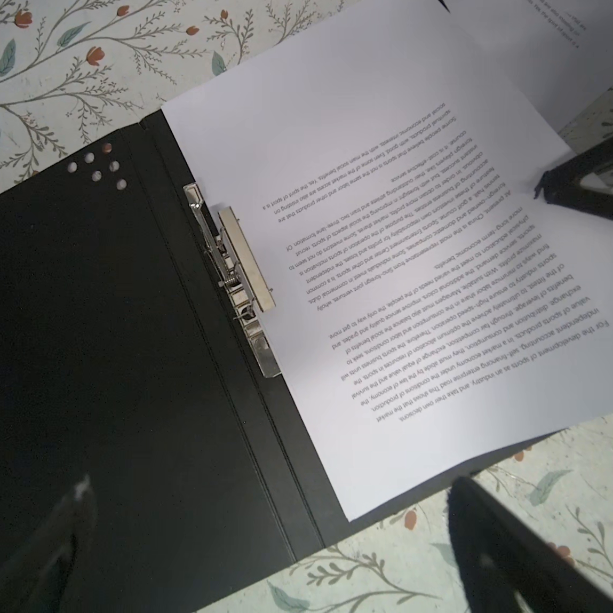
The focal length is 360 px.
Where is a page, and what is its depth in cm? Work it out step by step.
Location: (478, 316)
Opposite edges: (358, 4), (550, 431)
Size in the image = √((550 − 358)² + (431 − 4)²) = 468 px
True size ≈ 30.6 cm
Distance from the camera = focal length × true size ÷ size in the image = 360 × 30.6 ÷ 468 = 23.5 cm
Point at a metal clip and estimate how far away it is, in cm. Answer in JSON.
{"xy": [232, 285], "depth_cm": 24.9}
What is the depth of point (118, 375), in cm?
24.9
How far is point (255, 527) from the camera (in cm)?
23.0
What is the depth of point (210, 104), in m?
0.268
